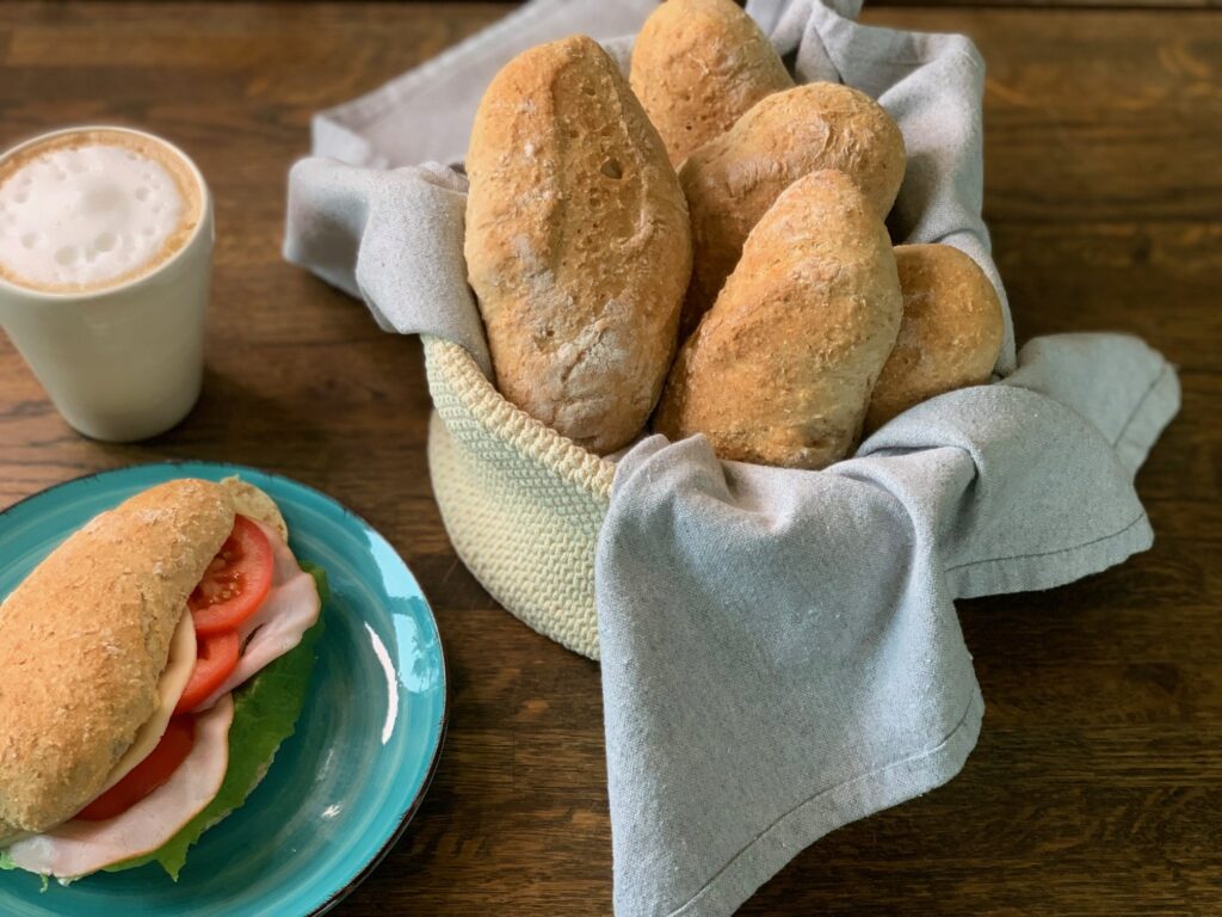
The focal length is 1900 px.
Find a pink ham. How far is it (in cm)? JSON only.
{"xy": [141, 817], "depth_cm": 61.9}
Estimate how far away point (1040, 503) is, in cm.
65.7
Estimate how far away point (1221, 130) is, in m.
0.929
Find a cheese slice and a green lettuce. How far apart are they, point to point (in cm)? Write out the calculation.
Cheese slice: at (164, 701), depth ≈ 62.6 cm
Green lettuce: at (247, 739), depth ≈ 64.2 cm
Difference in the image plane ≈ 2.9 cm
Depth difference = 64.2 - 62.6 = 1.6 cm
Straight-line distance = sqrt(difference in the image plane^2 + depth difference^2) = sqrt(2.9^2 + 1.6^2) = 3.3 cm
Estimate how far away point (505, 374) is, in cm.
65.6
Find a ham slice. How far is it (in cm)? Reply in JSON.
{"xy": [273, 617], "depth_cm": 66.3}
